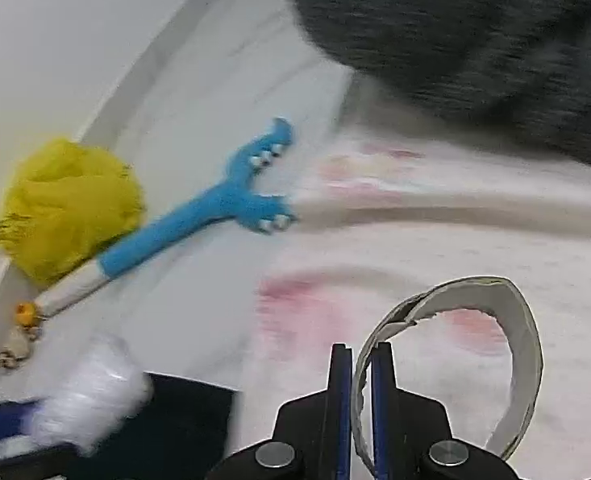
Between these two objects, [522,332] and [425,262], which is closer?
[522,332]

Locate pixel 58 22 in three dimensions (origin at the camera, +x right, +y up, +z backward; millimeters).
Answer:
(-618, 537, -1070)

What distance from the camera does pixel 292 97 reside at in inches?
43.56

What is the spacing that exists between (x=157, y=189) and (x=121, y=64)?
19.24 inches

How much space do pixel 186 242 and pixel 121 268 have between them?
142mm

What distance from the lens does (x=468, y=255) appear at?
193mm

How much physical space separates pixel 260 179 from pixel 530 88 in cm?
80.2

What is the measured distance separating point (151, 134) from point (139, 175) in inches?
6.18

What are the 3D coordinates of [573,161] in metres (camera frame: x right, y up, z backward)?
(0.123, 0.035, -0.194)

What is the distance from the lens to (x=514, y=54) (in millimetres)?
175

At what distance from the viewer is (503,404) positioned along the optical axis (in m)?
0.153

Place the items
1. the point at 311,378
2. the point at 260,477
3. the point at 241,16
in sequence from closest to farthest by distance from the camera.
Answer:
the point at 260,477
the point at 311,378
the point at 241,16

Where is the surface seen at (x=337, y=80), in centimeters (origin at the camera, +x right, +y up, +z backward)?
(9.0, 36.2, -108.6)

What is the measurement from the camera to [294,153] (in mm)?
979

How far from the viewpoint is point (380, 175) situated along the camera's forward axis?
22.1cm

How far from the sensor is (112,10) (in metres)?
1.247

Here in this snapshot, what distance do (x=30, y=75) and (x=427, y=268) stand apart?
1.140 metres

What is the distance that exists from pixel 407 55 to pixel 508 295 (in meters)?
0.131

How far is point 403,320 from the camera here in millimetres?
127

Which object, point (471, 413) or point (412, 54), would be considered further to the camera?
point (412, 54)

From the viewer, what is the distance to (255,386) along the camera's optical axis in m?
0.224

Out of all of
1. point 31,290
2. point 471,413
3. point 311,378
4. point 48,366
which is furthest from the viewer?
point 31,290

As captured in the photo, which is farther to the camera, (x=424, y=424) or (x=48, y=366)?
(x=48, y=366)
